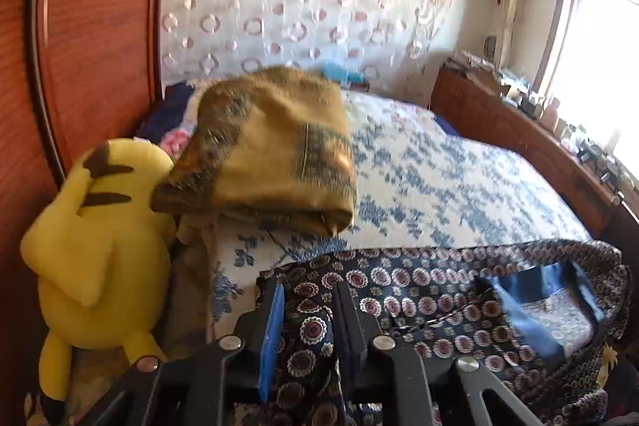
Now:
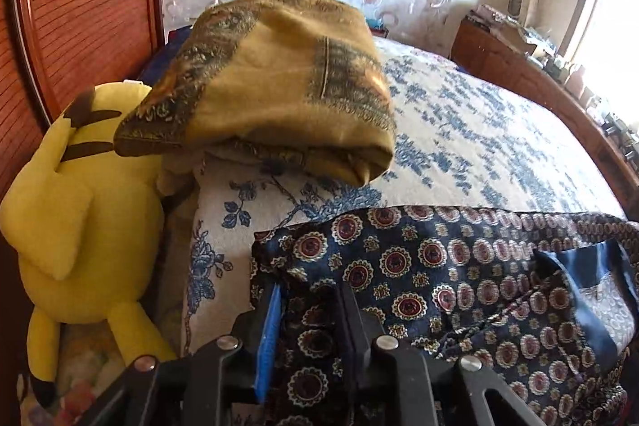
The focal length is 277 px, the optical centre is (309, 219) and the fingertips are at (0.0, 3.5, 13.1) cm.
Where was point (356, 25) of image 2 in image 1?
[331, 104]
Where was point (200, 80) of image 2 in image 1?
[217, 162]
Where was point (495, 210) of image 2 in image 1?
[435, 248]
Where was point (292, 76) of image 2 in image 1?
[281, 159]
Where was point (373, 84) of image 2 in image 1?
[340, 162]
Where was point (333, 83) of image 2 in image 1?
[310, 164]
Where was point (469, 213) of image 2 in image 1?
[409, 251]
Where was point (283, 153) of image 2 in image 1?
[275, 216]
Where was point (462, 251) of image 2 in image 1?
[403, 277]
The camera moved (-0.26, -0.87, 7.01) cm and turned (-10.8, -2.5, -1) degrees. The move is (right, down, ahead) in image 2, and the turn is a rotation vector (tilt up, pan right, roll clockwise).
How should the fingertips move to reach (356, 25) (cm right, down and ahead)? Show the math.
Match in image 1: (331, 104)
Lens distortion: too large to triangulate
Depth by eye ~ 23.4 cm
Right of the camera ~ 4.9 cm
Down from the camera ~ -20.2 cm
Offset = (right, down, depth) - fingertips = (4.9, -20.2, 23.4) - (0.0, 3.5, 13.1) = (4.9, -23.7, 10.3) cm
Between the fingers? no
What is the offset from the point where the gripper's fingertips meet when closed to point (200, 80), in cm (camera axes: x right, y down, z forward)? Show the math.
Match in image 1: (217, 162)
Lens distortion: too large to triangulate
Depth by eye ~ 13.8 cm
Right of the camera ~ -6.4 cm
Down from the camera ~ -8.1 cm
Offset = (right, down, depth) - fingertips = (-6.4, -8.1, 13.8) - (0.0, 3.5, 13.1) = (-6.4, -11.6, 0.7) cm
Between the fingers? no
